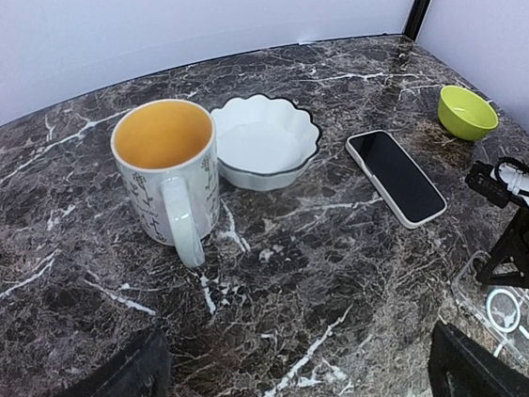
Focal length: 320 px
Considering only horizontal position, should the pale-edged phone at pixel x=410, y=194 be moved right or left to be centred in the frame? -> left
so is the white scalloped bowl at pixel x=268, y=137 more than 210 millimeters from the fingertips in a straight line or what? -> yes
